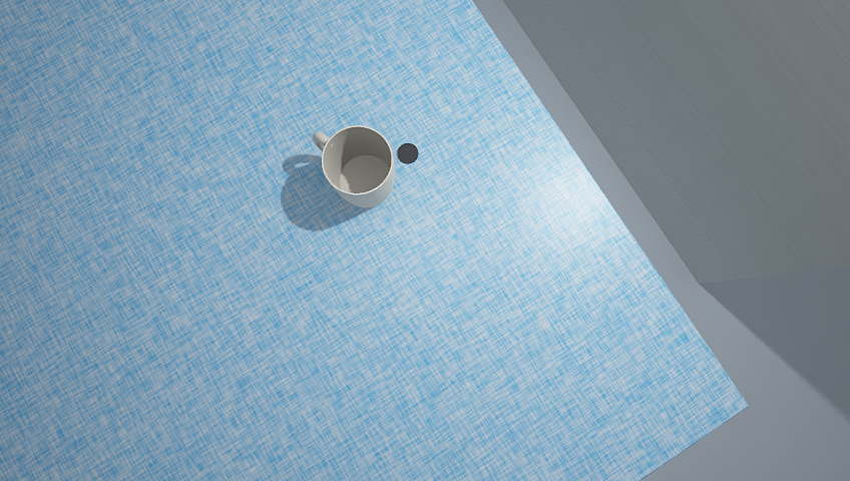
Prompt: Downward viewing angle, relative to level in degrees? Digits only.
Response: 82

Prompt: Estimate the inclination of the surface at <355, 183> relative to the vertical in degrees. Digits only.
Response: 90

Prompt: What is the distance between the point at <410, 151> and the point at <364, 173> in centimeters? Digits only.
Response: 6

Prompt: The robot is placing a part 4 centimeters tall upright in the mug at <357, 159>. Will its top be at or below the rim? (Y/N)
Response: Y

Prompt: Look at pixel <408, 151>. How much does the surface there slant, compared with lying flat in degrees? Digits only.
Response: 0

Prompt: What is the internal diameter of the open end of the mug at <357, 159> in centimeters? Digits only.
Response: 7

